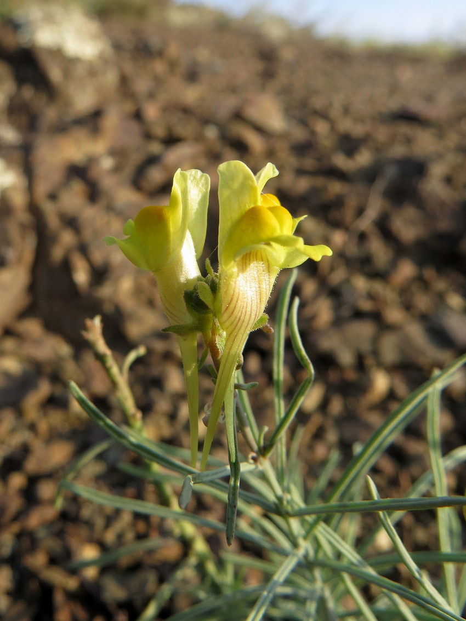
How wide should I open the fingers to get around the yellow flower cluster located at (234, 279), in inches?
0.9 in
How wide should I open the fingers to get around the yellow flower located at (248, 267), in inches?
0.4 in
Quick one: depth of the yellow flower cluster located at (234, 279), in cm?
Its depth is about 7.4 cm.
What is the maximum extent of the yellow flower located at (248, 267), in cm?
close to 3.1 cm
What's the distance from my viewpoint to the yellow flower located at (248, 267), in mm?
75 mm.
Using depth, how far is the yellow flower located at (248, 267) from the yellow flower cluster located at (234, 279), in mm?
I get 2 mm.
